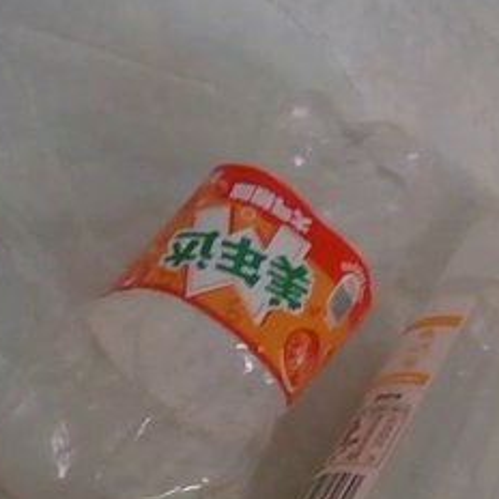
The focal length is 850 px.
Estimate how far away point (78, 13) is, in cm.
24.6
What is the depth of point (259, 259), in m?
0.188
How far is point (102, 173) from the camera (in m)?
0.236
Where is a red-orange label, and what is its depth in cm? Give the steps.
Location: (244, 252)
Edges: (174, 215), (333, 354)
Apparent span = sqrt((333 - 174)^2 + (354 - 215)^2) = 211 px
True span: about 4.9 cm
Distance = focal length * true span / apparent span = 850 * 4.9 / 211 = 19.7 cm
